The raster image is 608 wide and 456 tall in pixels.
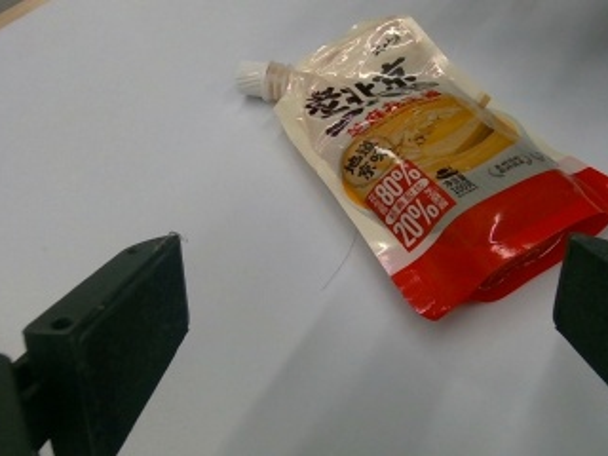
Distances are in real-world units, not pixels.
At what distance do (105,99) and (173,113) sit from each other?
0.05 metres

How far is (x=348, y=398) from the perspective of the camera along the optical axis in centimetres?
12.9

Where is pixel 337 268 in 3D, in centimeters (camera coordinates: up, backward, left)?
(-1.5, -15.5, -1.3)

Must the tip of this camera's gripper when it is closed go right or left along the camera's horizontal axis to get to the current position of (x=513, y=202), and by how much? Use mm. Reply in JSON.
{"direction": "right", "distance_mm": 53}

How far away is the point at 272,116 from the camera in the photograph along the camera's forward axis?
0.21m

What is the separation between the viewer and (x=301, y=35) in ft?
0.81

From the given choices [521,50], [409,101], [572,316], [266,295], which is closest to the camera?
[572,316]

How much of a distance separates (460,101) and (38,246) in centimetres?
19.4

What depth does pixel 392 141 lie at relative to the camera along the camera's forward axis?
0.16m

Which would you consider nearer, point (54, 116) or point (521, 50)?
point (521, 50)

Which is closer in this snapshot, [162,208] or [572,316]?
[572,316]

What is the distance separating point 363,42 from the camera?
0.725ft

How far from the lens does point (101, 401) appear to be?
2.65 inches

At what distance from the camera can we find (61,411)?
0.07 meters

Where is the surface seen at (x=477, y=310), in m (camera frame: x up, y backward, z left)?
(-0.028, -0.136, -0.059)

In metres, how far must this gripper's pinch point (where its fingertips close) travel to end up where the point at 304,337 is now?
0.04

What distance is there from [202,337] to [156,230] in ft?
0.19

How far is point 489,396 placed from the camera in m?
0.12

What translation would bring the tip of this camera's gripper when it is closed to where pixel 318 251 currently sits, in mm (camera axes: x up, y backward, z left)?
(-2, -48, 10)

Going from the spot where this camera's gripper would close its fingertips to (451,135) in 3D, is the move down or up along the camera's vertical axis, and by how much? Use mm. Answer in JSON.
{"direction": "up", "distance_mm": 43}

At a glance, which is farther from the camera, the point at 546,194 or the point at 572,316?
the point at 546,194

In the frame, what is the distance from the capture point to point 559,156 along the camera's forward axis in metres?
0.16

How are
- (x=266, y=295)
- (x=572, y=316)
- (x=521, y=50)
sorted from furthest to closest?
(x=521, y=50)
(x=266, y=295)
(x=572, y=316)

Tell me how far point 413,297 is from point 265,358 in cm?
5.4

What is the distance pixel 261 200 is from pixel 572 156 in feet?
0.42

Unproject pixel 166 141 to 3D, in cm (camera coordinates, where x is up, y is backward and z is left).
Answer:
(4.4, -21.5, 7.0)

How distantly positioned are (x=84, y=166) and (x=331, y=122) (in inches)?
5.07
